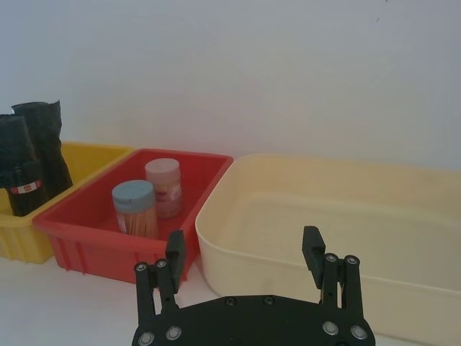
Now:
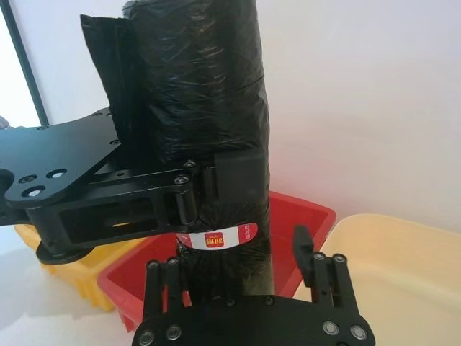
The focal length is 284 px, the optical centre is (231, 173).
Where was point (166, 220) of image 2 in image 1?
moved
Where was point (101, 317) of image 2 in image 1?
[35, 268]
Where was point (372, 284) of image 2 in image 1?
[264, 205]
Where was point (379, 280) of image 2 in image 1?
[268, 201]
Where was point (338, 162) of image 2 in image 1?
[229, 121]
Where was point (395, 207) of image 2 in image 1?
[273, 150]
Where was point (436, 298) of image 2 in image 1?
[304, 204]
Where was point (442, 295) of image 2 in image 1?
[308, 202]
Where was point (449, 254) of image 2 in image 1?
[308, 171]
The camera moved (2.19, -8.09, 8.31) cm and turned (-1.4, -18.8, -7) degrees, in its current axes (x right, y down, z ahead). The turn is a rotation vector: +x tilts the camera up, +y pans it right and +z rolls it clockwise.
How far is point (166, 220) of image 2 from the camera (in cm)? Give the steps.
In image 1: it moved, so can't triangulate
Depth ~ 9.9 cm
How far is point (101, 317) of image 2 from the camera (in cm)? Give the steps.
In image 1: (35, 268)
Lens distortion: small
With the camera's turn undone = (35, 268) rotated by (1.4, 18.8, 7) degrees = (144, 231)
Parallax in y = 231 - 317 = -86 px
Pixels from centre = 231 - 173 = 58 px
Depth = (focal length * move down - pixels from centre * move ahead) / parallax = (284 * (-8.09) - 58 * 8.31) / (-86) = (-2297.56 - 481.98) / (-86) = -2779.54 / (-86) = 32.3 cm
